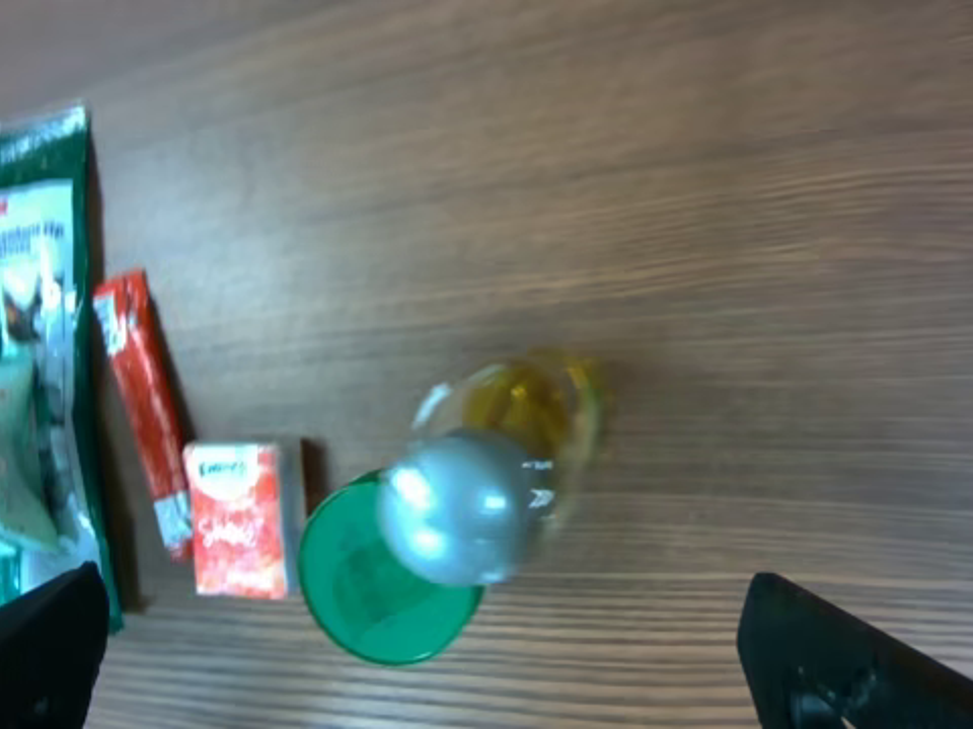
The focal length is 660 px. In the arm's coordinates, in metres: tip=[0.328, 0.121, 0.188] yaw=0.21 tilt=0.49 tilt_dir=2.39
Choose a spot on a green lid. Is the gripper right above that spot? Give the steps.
Green lid: at (392, 616)
Where the gripper would land: (478, 534)
Offset right in the image ≈ -0.048 m
Offset up in the image ≈ -0.056 m
Image right, in the arm's axes = (cos(yaw), sin(yaw)) = (cos(0.21), sin(0.21)) = (0.978, 0.208)
Image up, in the arm's axes = (-sin(yaw), cos(yaw)) = (-0.208, 0.978)
Move = offset right × image right + offset up × image up = -0.048 × (0.978, 0.208) + (-0.056) × (-0.208, 0.978) = (-0.035, -0.065) m
New position = tip + move = (0.328, 0.121) + (-0.035, -0.065) = (0.293, 0.056) m
Length of the move = √((-0.035)² + (-0.065)²) = 0.074 m
Lined up (within 0.02 m)? 0.074 ≥ 0.02, so no
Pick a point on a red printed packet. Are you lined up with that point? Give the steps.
Red printed packet: at (242, 474)
Where the gripper would land: (478, 534)
Offset right in the image ≈ -0.144 m
Offset up in the image ≈ -0.024 m, ignoring height (the point only appears above the landing spot because of the viewpoint)
Image right, in the arm's axes = (cos(yaw), sin(yaw)) = (cos(0.21), sin(0.21)) = (0.978, 0.208)
Image up, in the arm's axes = (-sin(yaw), cos(yaw)) = (-0.208, 0.978)
Move = offset right × image right + offset up × image up = -0.144 × (0.978, 0.208) + (-0.024) × (-0.208, 0.978) = (-0.136, -0.053) m
New position = tip + move = (0.328, 0.121) + (-0.136, -0.053) = (0.192, 0.068) m
Length of the move = √((-0.136)² + (-0.053)²) = 0.146 m
Lined up (within 0.02 m)? 0.146 ≥ 0.02, so no
